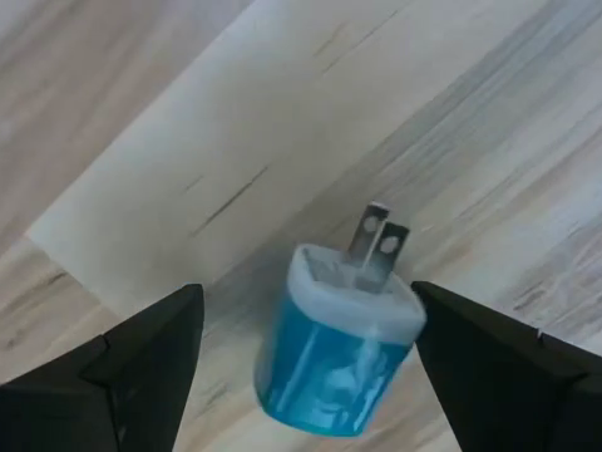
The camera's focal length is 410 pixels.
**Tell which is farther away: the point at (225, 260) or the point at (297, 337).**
the point at (225, 260)

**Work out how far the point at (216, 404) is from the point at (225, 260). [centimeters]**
4.7 centimetres

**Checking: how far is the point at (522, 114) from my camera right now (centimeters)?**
10.4 centimetres

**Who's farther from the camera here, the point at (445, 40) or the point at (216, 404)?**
the point at (216, 404)

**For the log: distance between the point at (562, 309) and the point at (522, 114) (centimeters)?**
5.9 centimetres

